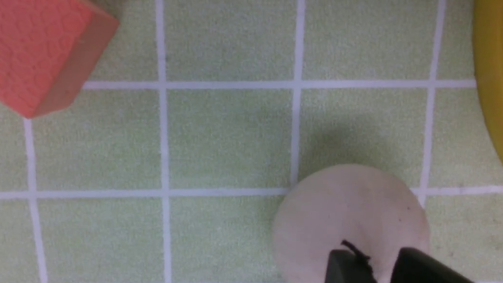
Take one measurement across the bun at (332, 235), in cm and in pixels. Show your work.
Actual size ≈ 4.7 cm
Opposite edges: (273, 249), (426, 215)
Apparent size = √((426 - 273)² + (249 - 215)²) = 157 px
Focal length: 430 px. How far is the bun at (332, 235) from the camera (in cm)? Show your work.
Depth = focal length × actual size / apparent size = 430 × 4.7 / 157 = 12.9 cm
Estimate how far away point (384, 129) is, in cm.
15.7
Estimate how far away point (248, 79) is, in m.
0.152
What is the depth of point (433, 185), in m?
0.162
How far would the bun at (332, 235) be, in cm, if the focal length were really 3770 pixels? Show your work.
Depth = focal length × actual size / apparent size = 3770 × 4.7 / 157 = 112.9 cm
